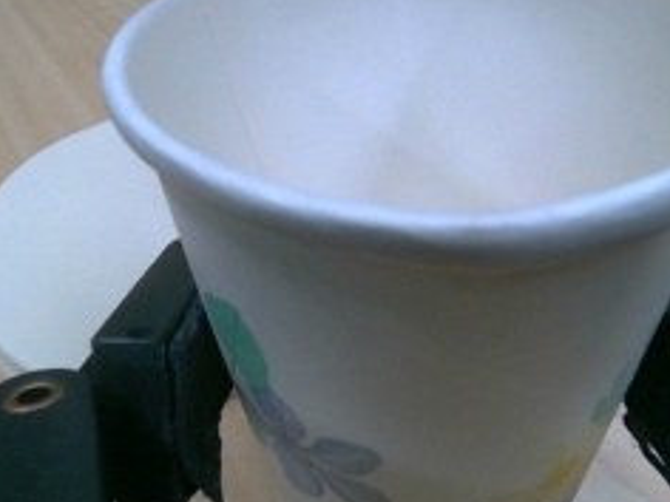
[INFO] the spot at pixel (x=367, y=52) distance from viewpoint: 9.0 centimetres.
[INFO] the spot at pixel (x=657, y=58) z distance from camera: 7.1 centimetres.
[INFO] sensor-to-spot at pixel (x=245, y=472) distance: 15.1 centimetres.
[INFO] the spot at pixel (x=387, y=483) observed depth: 6.6 centimetres.
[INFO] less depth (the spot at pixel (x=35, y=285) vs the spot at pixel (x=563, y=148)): The spot at pixel (x=563, y=148).
